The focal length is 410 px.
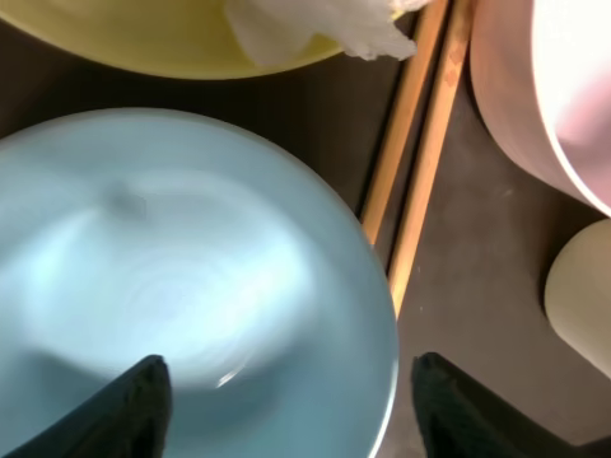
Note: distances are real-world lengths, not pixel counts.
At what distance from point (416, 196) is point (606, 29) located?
9.1 cm

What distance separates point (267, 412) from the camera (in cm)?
13.6

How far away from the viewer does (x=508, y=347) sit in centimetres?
18.1

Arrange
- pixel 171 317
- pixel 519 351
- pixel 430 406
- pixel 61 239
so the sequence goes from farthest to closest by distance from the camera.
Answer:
pixel 519 351
pixel 171 317
pixel 61 239
pixel 430 406

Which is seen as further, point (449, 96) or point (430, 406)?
point (449, 96)

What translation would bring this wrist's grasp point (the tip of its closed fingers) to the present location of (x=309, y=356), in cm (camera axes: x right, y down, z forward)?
(0.6, 0.7, 3.7)

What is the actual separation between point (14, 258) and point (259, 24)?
91 mm

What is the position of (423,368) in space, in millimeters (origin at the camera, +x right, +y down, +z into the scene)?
(24, 29, 87)

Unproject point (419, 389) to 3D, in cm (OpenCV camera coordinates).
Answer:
(2.4, 3.4, 8.8)

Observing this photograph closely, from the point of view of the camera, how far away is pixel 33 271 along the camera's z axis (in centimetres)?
11.4

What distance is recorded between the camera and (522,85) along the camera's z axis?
0.110 metres

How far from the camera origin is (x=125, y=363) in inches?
5.28

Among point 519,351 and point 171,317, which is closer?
point 171,317

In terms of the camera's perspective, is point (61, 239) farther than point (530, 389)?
No

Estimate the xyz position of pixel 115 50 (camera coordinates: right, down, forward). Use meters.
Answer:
(-0.051, -0.048, 0.108)

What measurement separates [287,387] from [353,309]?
4.0cm

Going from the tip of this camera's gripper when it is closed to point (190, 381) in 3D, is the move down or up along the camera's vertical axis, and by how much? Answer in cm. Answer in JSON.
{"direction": "down", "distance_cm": 1.8}

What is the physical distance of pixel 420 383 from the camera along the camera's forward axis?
88 millimetres

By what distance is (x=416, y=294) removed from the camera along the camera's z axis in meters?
0.165

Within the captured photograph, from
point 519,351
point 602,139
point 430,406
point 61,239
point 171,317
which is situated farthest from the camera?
point 519,351

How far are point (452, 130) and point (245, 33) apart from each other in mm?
83

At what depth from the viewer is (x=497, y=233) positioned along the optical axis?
0.547 feet

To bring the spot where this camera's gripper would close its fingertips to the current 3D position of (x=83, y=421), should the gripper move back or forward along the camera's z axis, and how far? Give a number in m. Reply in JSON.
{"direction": "back", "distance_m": 0.031}

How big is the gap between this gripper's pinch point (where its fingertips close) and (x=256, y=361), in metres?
0.050

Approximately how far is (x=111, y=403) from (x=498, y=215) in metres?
0.149

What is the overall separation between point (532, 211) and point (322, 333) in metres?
0.102

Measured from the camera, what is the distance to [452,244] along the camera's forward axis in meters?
0.163
